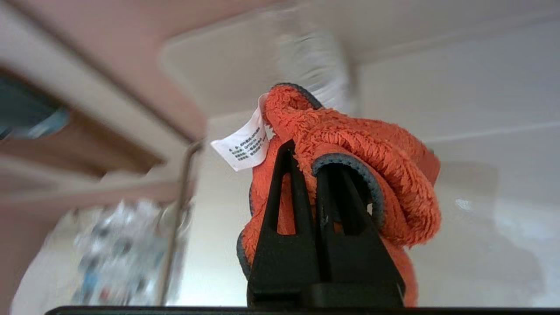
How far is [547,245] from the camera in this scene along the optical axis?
255mm

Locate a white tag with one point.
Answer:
[244,144]

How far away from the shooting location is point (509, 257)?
259 millimetres

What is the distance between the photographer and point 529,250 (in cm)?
25.7

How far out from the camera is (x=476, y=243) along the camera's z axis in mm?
269

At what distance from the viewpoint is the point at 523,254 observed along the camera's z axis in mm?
258

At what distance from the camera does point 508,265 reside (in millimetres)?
257

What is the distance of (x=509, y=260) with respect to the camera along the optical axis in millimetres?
258
